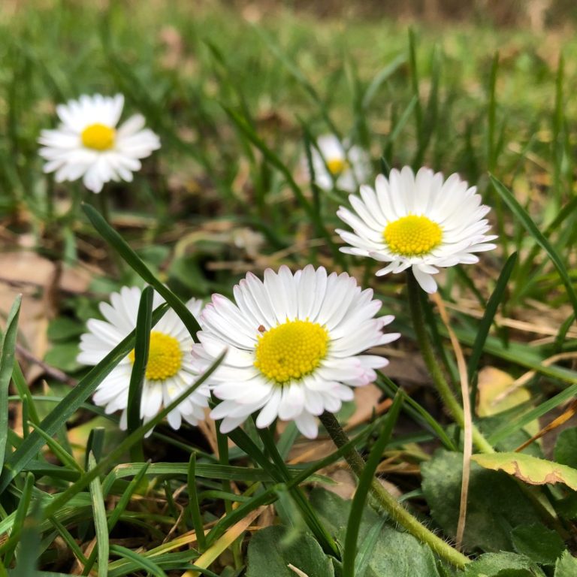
far object the dry grass blade near (466, 424) vs the green grass blade near (126, 442) = the dry grass blade
est. distance the flower stem near (436, 367) to the blurred background daisy near (418, 223) = 2.0 centimeters
depth of the flower stem near (436, 367) = 12.3 centimeters
range to the daisy flower near (290, 345) = 10.3 centimeters
front-most of point (424, 192), point (34, 330) = point (424, 192)
